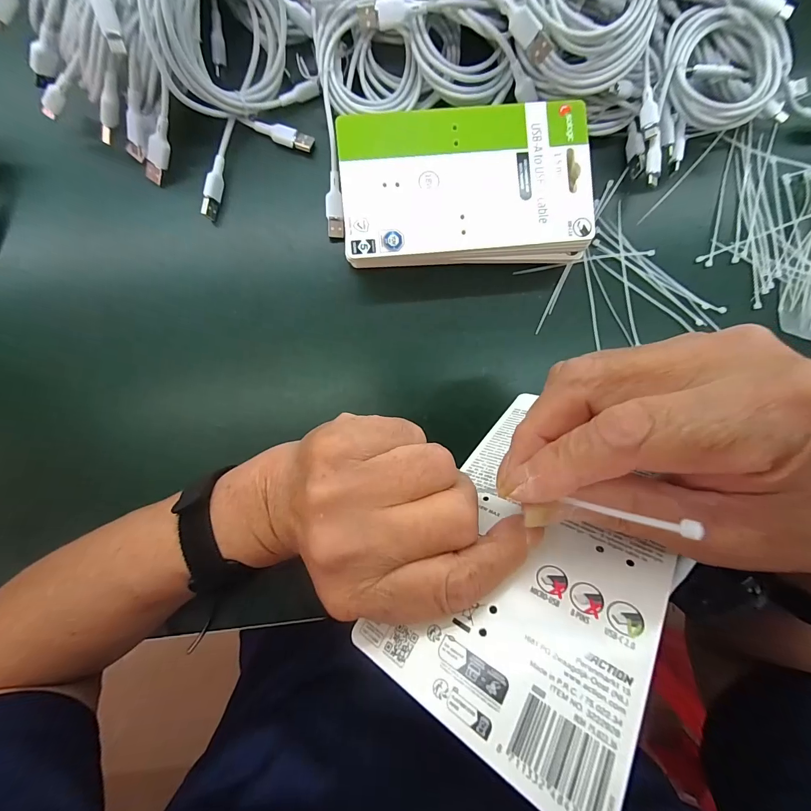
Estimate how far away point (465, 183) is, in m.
0.254
